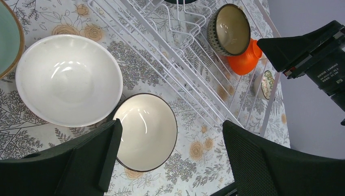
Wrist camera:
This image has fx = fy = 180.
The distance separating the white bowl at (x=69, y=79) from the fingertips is 190 mm.
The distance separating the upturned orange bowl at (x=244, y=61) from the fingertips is 348 mm.
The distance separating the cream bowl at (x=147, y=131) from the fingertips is 184 mm.
